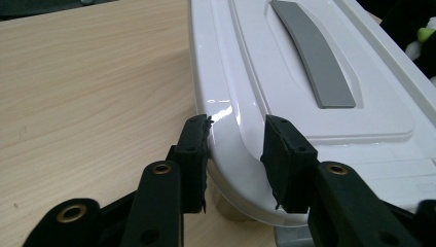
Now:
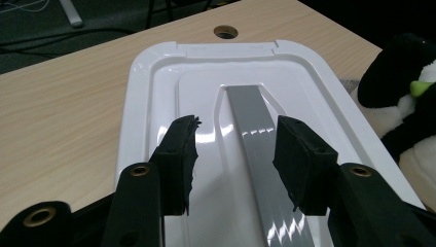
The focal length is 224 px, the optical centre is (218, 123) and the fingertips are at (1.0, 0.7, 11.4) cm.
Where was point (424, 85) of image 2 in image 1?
[430, 33]
